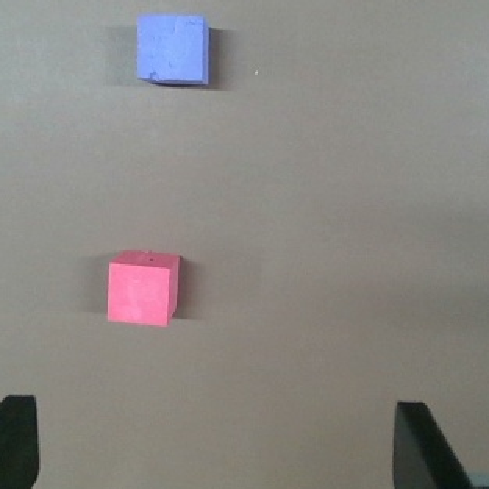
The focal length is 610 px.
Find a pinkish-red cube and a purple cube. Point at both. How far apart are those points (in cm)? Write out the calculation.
Pinkish-red cube: pixel (142, 288), depth ≈ 58.8 cm
Purple cube: pixel (174, 52), depth ≈ 56.0 cm
Difference in the image plane ≈ 22.4 cm
Depth difference = 58.8 - 56.0 = 2.8 cm
Straight-line distance = sqrt(difference in the image plane^2 + depth difference^2) = sqrt(22.4^2 + 2.8^2) = 22.6 cm
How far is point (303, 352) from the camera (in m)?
0.65
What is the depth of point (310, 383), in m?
0.66
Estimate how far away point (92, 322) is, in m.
0.66
